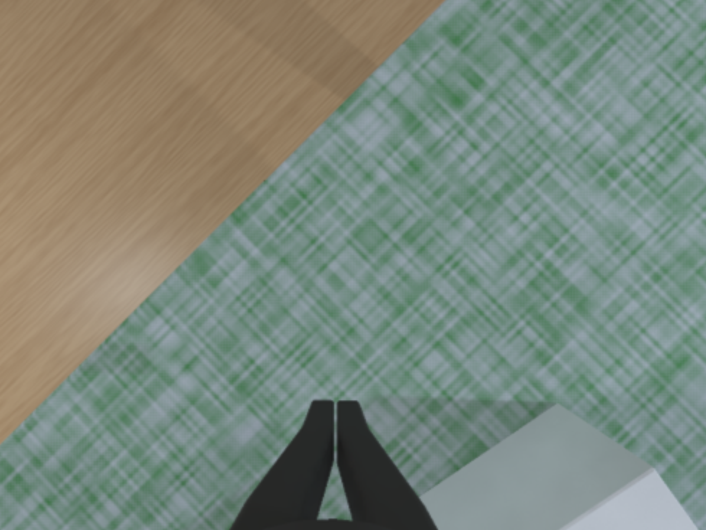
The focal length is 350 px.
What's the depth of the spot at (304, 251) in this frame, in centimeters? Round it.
Roughly 20 cm from the viewpoint.
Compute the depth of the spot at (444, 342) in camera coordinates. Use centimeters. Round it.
The camera is 21 cm from the spot at (444, 342).
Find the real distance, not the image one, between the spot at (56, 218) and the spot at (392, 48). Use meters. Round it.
Around 0.95 m, point to point.
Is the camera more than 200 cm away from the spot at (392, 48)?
no
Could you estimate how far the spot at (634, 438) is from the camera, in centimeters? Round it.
Its depth is about 21 cm.
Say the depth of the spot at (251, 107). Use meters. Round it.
Depth: 0.84 m.
